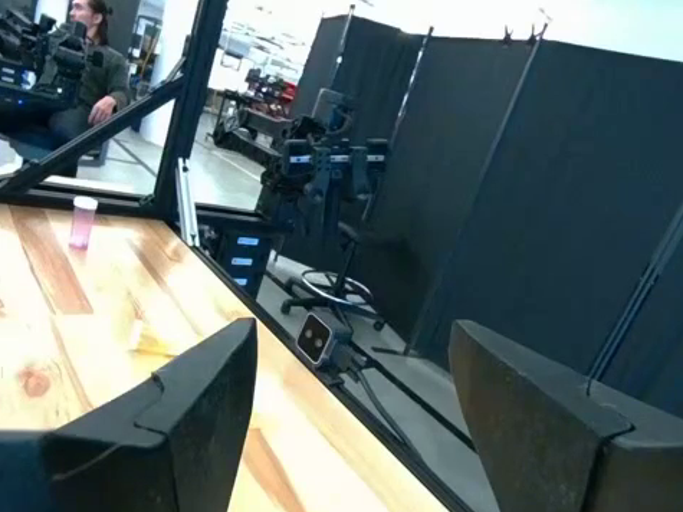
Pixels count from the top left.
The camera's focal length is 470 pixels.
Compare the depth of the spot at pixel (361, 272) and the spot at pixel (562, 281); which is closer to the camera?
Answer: spot at pixel (562, 281)
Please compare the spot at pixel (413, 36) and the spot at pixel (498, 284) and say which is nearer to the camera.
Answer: spot at pixel (498, 284)
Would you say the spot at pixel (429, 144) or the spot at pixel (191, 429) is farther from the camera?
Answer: spot at pixel (429, 144)
